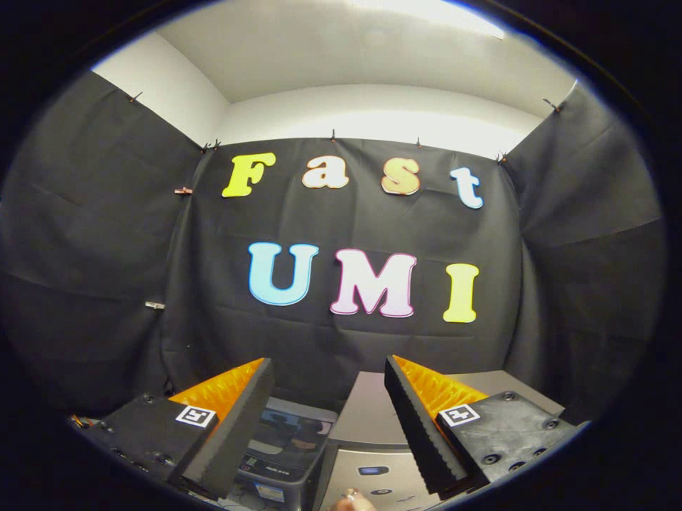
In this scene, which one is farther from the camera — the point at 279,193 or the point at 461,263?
the point at 279,193

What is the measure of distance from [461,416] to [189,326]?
119.8 centimetres

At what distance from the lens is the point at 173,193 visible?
1017 millimetres

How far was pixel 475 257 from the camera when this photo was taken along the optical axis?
96.5 cm

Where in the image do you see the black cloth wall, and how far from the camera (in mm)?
(361, 333), 893 mm

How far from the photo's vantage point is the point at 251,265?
995mm

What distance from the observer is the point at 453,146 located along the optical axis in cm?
122.6

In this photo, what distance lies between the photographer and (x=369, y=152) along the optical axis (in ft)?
3.849

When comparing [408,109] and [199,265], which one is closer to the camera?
[199,265]

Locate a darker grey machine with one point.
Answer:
(287,443)

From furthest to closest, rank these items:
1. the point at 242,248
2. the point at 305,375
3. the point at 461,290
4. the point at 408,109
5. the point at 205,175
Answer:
1. the point at 408,109
2. the point at 205,175
3. the point at 242,248
4. the point at 461,290
5. the point at 305,375

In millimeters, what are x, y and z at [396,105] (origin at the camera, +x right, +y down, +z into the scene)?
(450, -1360, 1423)

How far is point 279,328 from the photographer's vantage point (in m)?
0.905

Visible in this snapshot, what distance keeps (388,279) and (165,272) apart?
1.114 m

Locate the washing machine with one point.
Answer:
(369,447)

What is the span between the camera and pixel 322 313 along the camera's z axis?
3.031 feet

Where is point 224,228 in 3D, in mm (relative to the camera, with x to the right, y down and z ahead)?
(-582, -163, 1055)

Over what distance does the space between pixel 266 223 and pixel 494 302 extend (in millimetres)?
1160

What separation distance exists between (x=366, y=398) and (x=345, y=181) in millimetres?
1065

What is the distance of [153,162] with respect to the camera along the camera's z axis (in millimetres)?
832
